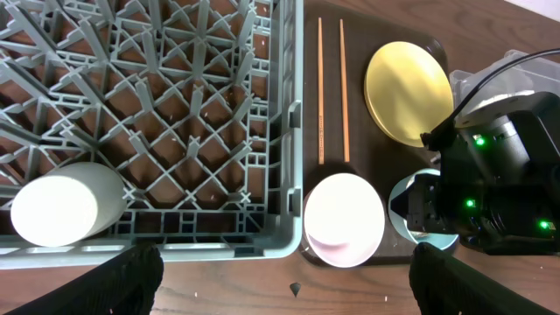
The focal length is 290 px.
Estimate the camera's range to the surface at (119, 106). (Unit: m) Digits only. 0.336
Need depth of the surface at (406, 154) from the camera. (Unit: m) Digits only. 0.476
between the surface at (116, 113) and the surface at (484, 57) which is further from camera surface at (484, 57)
What distance separates the surface at (470, 290) from the camera, in m? Digits only. 0.065
Determine whether the surface at (43, 53) is positioned at a distance of less than 0.1 metres from the camera. Answer yes or no. No.
Is the surface at (149, 36) less than 0.1 metres away from where the picture was taken? Answer yes or no. No.
